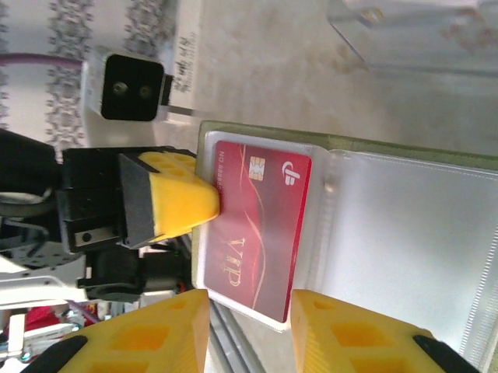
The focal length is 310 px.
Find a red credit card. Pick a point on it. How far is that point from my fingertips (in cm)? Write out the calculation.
Where the fingertips would meet: pixel (251, 305), depth ≈ 9.3 cm
Red credit card: pixel (261, 183), depth ≈ 14.9 cm
Ahead = object depth - fingertip depth = 14.9 - 9.3 = 5.6 cm
Right of the fingertips ≈ 0.6 cm
Down from the fingertips ≈ -3.9 cm
Straight-line distance = √(ahead² + right² + down²) = √(5.6² + 0.6² + (-3.9)²) = 6.9 cm
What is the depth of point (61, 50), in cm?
59.5
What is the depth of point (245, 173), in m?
0.154
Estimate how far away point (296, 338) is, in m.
0.086
